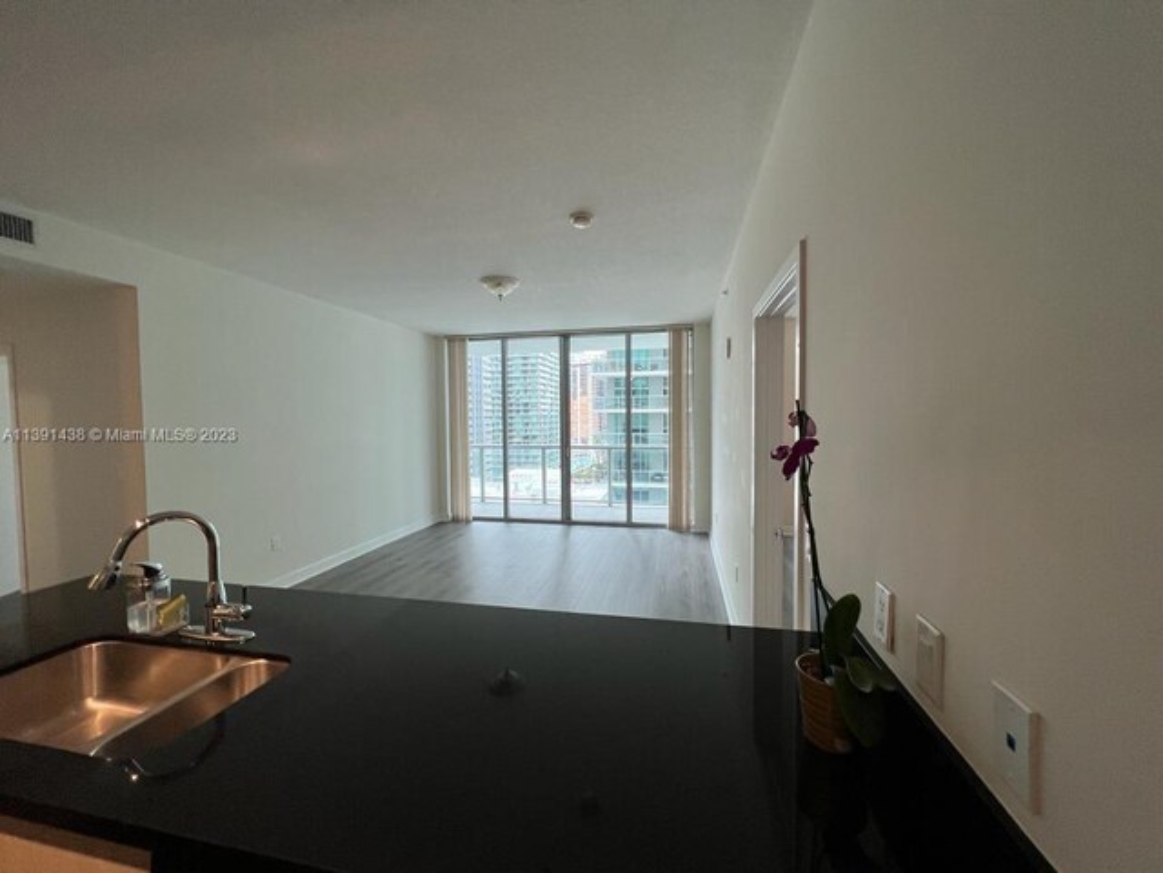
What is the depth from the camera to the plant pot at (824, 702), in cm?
82.9
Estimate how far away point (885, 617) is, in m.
0.963
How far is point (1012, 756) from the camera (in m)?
0.595
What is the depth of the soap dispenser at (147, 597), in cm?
134.8
